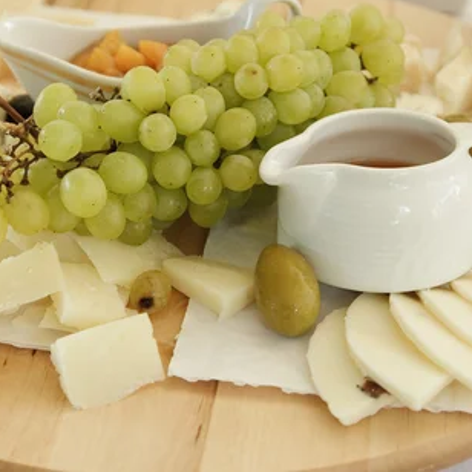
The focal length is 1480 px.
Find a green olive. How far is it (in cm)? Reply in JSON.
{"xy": [287, 291], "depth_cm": 55.3}
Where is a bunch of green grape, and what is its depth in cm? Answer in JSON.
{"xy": [184, 127], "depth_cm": 57.7}
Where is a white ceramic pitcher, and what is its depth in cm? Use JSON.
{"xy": [388, 201], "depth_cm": 55.3}
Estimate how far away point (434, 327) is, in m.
0.543
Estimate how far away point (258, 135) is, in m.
0.602
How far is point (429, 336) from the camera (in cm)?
53.6
